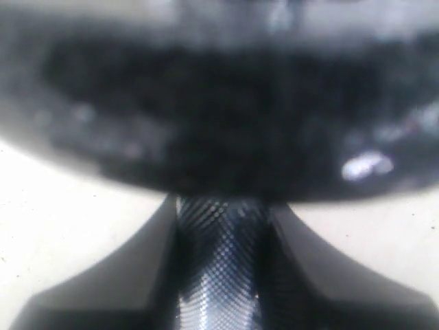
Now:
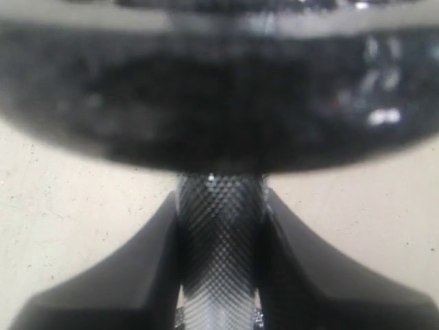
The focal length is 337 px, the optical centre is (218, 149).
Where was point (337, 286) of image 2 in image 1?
on the gripper
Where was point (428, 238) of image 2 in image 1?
out of view
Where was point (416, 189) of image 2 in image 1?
out of view
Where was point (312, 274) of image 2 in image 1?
on the gripper
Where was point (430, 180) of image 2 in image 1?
out of view
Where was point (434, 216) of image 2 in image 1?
out of view
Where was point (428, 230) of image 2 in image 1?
out of view
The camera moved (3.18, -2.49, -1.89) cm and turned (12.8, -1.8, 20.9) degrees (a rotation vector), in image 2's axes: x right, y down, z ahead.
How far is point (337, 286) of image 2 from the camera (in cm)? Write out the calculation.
Match in image 1: it moves with the camera, so can't triangulate
Depth ≈ 6.3 cm
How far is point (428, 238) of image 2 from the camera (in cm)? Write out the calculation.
Match in image 1: out of view, so can't triangulate
Depth ≈ 23.5 cm
